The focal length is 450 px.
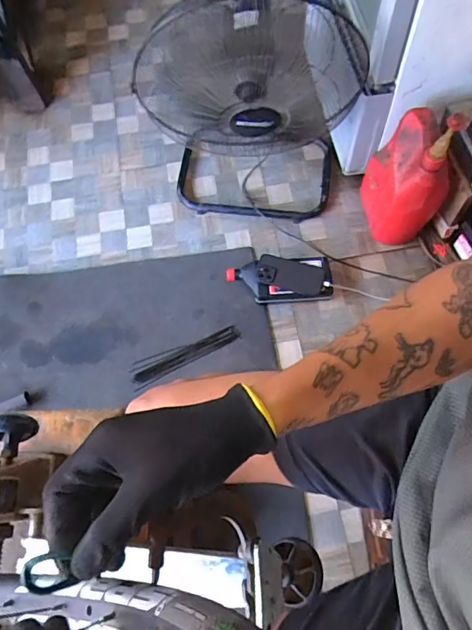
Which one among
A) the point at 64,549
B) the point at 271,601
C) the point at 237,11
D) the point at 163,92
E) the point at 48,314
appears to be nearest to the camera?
the point at 64,549

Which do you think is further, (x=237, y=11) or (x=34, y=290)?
(x=34, y=290)

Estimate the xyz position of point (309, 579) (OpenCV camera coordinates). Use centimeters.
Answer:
(6.7, 23.7, 39.5)

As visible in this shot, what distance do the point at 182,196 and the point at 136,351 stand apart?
1.496 feet

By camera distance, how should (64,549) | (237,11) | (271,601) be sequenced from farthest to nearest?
(237,11), (271,601), (64,549)

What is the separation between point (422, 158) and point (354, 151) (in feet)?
0.871

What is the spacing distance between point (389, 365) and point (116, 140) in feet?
4.228

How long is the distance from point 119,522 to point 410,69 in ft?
3.406

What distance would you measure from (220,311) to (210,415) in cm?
85.6

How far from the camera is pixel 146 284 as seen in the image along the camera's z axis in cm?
118.7

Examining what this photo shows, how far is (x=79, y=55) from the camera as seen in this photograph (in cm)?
142.3

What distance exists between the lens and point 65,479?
0.288 metres

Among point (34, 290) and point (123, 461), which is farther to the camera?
point (34, 290)

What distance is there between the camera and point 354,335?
0.342 m

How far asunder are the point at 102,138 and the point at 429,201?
3.134ft

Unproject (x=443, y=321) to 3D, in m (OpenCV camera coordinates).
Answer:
(0.161, 0.006, 0.343)

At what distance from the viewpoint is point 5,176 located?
53.26 inches

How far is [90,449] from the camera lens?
0.957 feet

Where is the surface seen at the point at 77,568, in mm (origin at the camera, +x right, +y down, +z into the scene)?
(-95, 154, 275)

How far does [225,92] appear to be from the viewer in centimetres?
96.6

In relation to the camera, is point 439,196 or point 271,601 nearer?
point 271,601

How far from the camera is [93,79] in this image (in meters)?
1.389

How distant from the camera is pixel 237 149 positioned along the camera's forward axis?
121.1 centimetres
